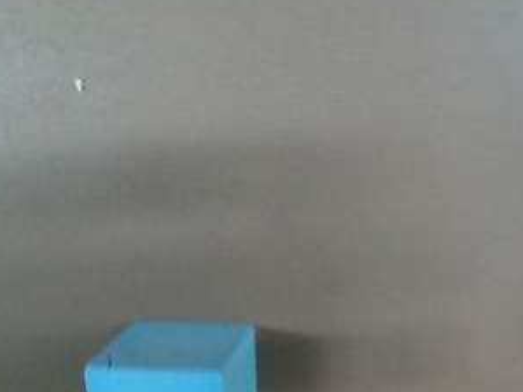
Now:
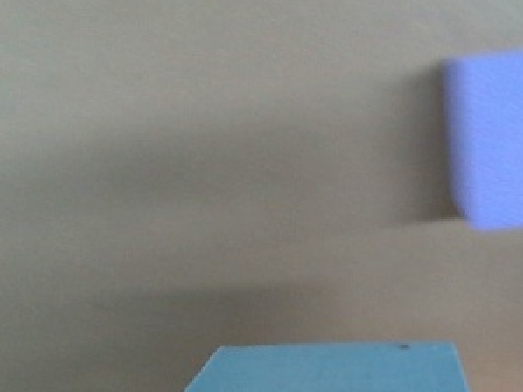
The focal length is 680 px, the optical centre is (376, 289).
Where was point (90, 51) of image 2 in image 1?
[437, 94]
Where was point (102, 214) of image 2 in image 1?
[416, 245]
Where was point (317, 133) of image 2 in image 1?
out of view
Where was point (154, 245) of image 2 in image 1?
[460, 278]
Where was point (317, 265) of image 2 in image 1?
out of view
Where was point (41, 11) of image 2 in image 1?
[399, 54]
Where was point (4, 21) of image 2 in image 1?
[362, 61]
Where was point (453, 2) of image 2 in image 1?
out of view
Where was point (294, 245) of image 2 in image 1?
out of view
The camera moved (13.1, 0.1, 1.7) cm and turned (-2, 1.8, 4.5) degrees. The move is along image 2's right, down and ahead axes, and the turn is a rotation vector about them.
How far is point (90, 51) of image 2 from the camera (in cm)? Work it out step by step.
Match in image 1: (437, 94)
Lens distortion: small
Corrected for the turn = (437, 94) rotated by (2, -1.8, -4.5) degrees = (400, 65)
Disparity in x = 400 − 90 = 310 px
Pixels from centre = 400 − 376 = 24 px
Depth = (focal length × move right − pixels from centre × move ahead) ÷ disparity = (680 × 13.1 − 24 × 1.7) ÷ 310 = (8908 − 40.8) ÷ 310 = 8867.2 ÷ 310 = 28.6 cm
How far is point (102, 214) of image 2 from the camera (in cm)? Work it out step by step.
Match in image 1: (416, 245)
Lens distortion: small
Corrected for the turn = (416, 245) rotated by (2, -1.8, -4.5) degrees = (390, 219)
Disparity in x = 390 − 102 = 288 px
Pixels from centre = 390 − 376 = 14 px
Depth = (focal length × move right − pixels from centre × move ahead) ÷ disparity = (680 × 13.1 − 14 × 1.7) ÷ 288 = (8908 − 23.8) ÷ 288 = 8884.2 ÷ 288 = 30.8 cm
